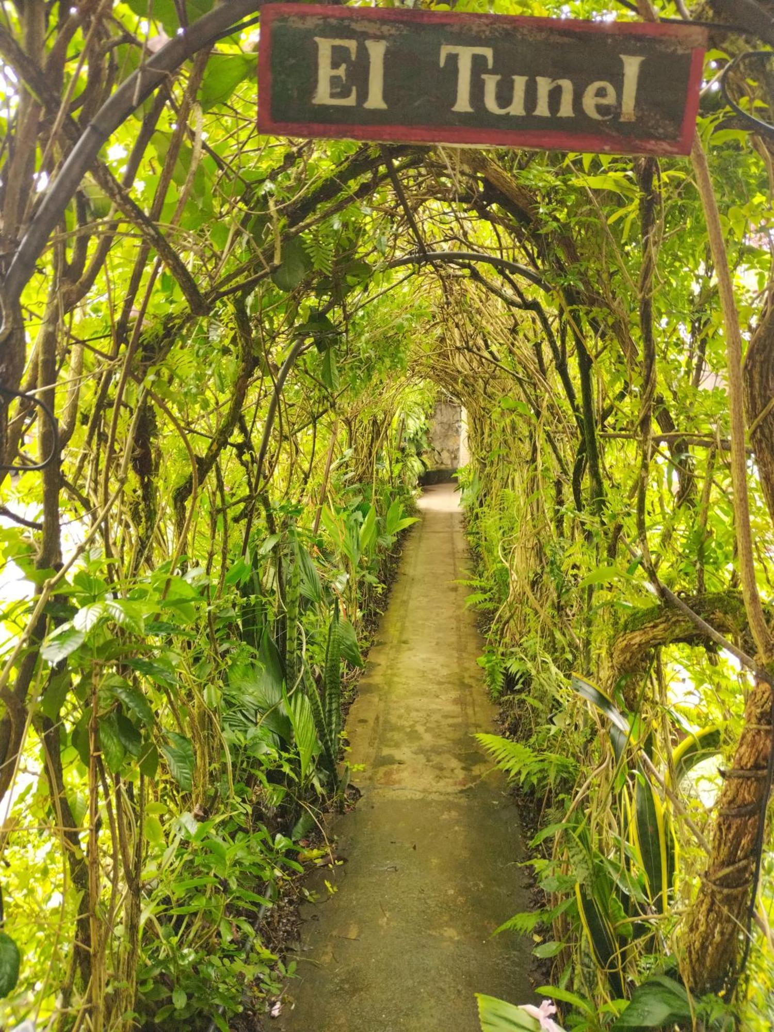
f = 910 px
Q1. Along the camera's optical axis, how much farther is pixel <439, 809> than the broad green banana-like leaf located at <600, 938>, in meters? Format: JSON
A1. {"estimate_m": 1.31}

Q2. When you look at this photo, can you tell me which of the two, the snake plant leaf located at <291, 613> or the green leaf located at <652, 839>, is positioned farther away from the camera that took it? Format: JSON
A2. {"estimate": "snake plant leaf"}

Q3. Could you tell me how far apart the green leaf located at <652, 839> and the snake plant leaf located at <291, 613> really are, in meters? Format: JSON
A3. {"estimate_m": 1.42}

